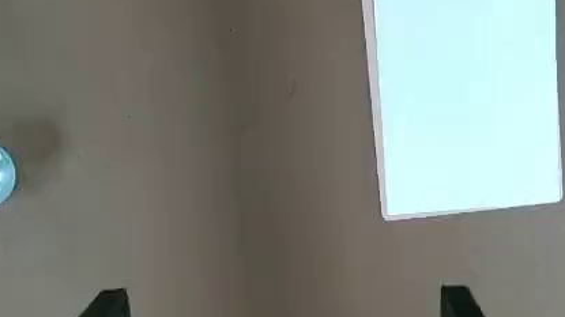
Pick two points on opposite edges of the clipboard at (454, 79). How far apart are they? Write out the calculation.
Real span ≈ 21.9 cm
Edge pixels: (369, 87), (556, 70)
Span in the image = √((556 - 369)² + (87 - 70)²) = 188 px
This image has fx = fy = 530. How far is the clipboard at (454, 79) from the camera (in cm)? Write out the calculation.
Depth = focal length · real span / span in the image = 530 · 21.9 / 188 = 61.7 cm
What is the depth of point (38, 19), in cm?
59.8
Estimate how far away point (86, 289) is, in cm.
63.3
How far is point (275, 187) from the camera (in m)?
0.625
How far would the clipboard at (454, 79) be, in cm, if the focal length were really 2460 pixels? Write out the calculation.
Depth = focal length · real span / span in the image = 2460 · 21.9 / 188 = 286.6 cm
